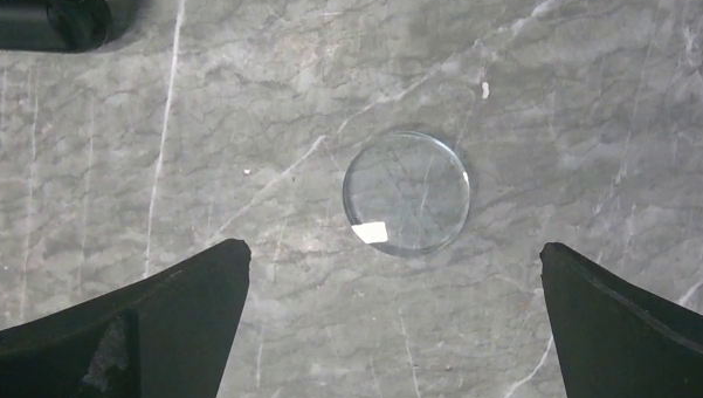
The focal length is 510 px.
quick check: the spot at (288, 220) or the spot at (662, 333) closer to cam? The spot at (662, 333)
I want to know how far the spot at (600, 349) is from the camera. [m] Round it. 0.10 m
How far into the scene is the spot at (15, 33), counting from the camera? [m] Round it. 0.26 m
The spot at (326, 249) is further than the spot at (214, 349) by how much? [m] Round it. 0.15 m
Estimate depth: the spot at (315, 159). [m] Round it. 0.26 m
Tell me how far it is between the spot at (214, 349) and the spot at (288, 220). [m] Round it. 0.15 m
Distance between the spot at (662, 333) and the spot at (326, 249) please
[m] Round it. 0.21 m
